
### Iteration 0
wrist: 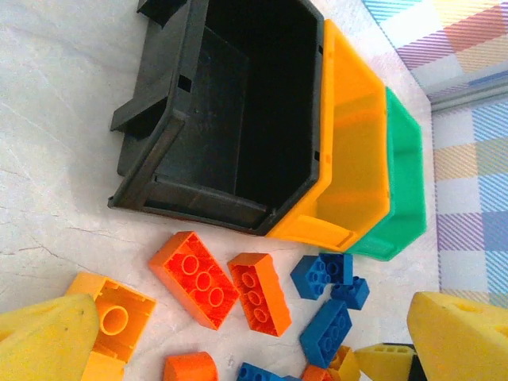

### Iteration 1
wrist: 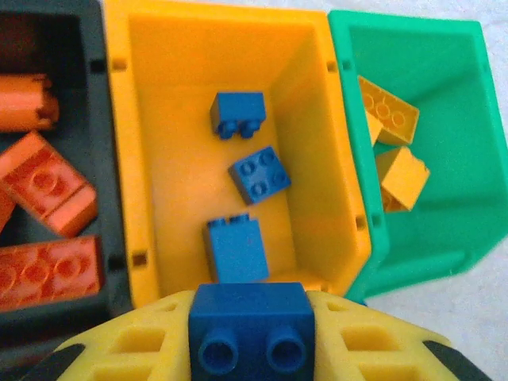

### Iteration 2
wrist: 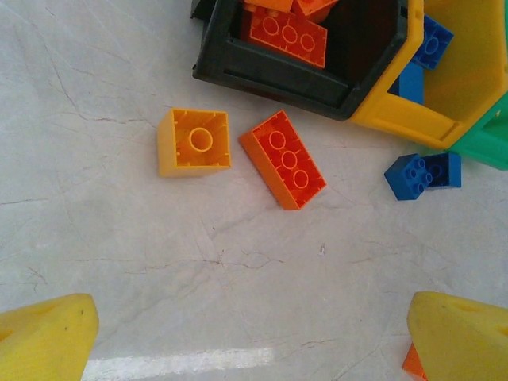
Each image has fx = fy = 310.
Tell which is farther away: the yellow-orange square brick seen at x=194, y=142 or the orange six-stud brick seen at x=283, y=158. the orange six-stud brick
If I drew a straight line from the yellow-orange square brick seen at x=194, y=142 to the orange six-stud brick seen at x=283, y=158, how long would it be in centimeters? 7.4 centimetres
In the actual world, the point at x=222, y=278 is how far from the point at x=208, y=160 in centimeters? 8.3 centimetres
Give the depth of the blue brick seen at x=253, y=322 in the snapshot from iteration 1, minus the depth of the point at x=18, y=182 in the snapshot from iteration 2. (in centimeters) -9.0 centimetres
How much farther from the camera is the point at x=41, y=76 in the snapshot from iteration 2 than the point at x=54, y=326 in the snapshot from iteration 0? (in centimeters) 9.5 centimetres
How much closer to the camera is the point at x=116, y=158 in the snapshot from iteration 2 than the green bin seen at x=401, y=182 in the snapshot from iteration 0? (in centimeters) 22.5 centimetres
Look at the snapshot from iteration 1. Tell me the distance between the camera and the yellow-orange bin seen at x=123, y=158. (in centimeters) 13.6 centimetres
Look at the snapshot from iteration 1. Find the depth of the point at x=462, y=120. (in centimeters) 22.5 centimetres
